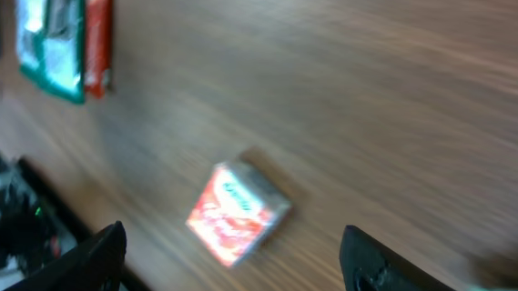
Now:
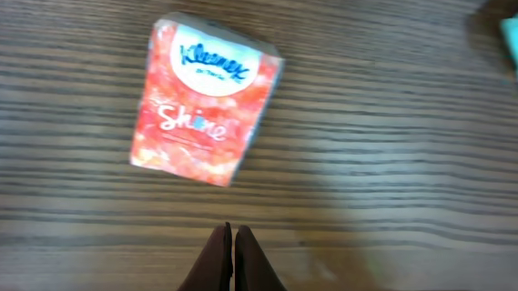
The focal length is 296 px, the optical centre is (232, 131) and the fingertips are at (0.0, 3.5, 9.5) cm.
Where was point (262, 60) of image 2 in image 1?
[261, 209]
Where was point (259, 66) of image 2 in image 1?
[259, 211]
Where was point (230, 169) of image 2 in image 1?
[232, 260]
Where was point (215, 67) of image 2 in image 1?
[236, 199]
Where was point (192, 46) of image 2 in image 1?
[225, 183]
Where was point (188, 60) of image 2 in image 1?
[224, 189]
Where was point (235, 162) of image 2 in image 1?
[235, 258]
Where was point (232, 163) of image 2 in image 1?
[234, 257]
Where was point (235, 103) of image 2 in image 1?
[243, 224]
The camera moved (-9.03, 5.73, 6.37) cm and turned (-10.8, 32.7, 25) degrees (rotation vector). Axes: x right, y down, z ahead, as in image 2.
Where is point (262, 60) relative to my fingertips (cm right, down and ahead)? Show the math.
In image 1: (261, 209)
Lens distortion: small
Corrected for the turn = (261, 209) rotated by (10.8, -32.7, -25) degrees = (109, 174)
Disparity in x = 109 − 262 = -153 px
Pixels from centre = 109 − 232 = -123 px
Depth = (focal length × move right − pixels from centre × move ahead) ÷ disparity = (296 × (-9.03) − (-123) × 6.37) ÷ (-153) = (-2672.88 − (-783.51)) ÷ (-153) = -1889.37 ÷ (-153) = 12.3 cm
Right of the camera = (x − centre x) × depth ÷ focal length = (262 − 232) × 12.3 ÷ 296 = 1.2 cm
Down from the camera = (y − centre y) × depth ÷ focal length = (60 − 131) × 12.3 ÷ 296 = -3.0 cm
Offset = (right, down, depth) − fingertips = (1.2, -3.0, 12.3) − (0.0, 3.5, 9.5) = (1.2, -6.5, 2.8) cm
Between the fingers? no
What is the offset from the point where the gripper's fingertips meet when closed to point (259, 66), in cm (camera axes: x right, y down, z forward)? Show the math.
In image 1: (259, 211)
Lens distortion: small
Corrected for the turn = (259, 211) rotated by (10.8, -32.7, -25) degrees = (108, 177)
Disparity in x = 108 − 259 = -151 px
Pixels from centre = 108 − 232 = -124 px
Depth = (focal length × move right − pixels from centre × move ahead) ÷ disparity = (296 × (-9.03) − (-124) × 6.37) ÷ (-151) = (-2672.88 − (-789.88)) ÷ (-151) = -1883 ÷ (-151) = 12.5 cm
Right of the camera = (x − centre x) × depth ÷ focal length = (259 − 232) × 12.5 ÷ 296 = 1.1 cm
Down from the camera = (y − centre y) × depth ÷ focal length = (66 − 131) × 12.5 ÷ 296 = -2.7 cm
Offset = (right, down, depth) − fingertips = (1.1, -2.7, 12.5) − (0.0, 3.5, 9.5) = (1.1, -6.2, 3.0) cm
Between the fingers? no
